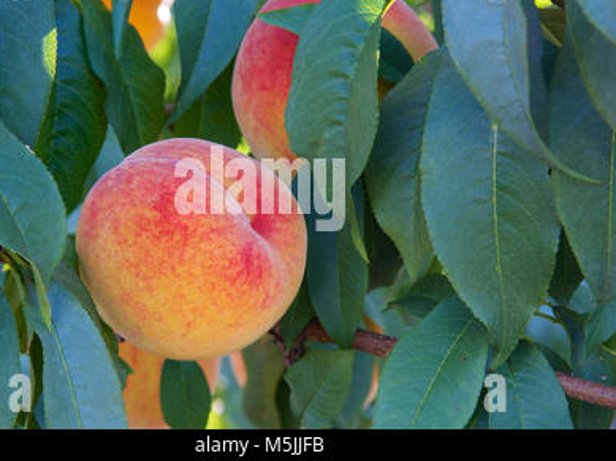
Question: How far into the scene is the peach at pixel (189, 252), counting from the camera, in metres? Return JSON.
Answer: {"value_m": 0.443}

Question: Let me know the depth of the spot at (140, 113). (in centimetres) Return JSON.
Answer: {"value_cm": 54.5}

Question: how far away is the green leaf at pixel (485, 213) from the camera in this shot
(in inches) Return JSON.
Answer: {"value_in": 16.4}

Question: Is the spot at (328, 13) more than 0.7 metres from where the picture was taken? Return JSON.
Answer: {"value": false}

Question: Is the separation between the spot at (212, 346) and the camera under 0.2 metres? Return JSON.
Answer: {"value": false}

